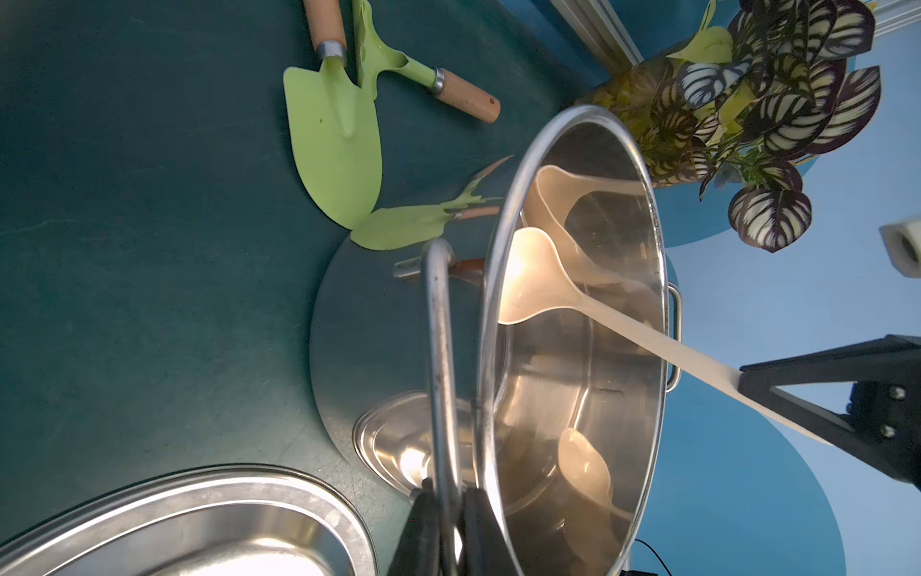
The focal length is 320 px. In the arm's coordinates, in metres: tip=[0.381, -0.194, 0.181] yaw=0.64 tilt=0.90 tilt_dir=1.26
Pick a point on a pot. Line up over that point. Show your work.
Pot: pixel (551, 375)
Going straight down, the gripper lands at: (456, 481)
Offset right in the image ~ 0.230 m
Offset up in the image ~ -0.021 m, after correcting for the viewing angle (in raw pixels, the point is above the landing spot)
Image right, in the arm's axes = (cos(yaw), sin(yaw)) = (cos(0.64), sin(0.64)) = (0.802, 0.597)
Image up, in the arm's axes = (-sin(yaw), cos(yaw)) = (-0.597, 0.802)
Move = offset right * image right + offset up * image up = 0.230 * (0.802, 0.597) + (-0.021) * (-0.597, 0.802) = (0.197, 0.120) m
Target = tip + move = (0.381, -0.194) + (0.197, 0.120) = (0.578, -0.074) m
Length of the move = sqrt(0.197**2 + 0.120**2) = 0.231 m
Lined up to begin with (within 0.02 m)? 0.231 >= 0.02, so no
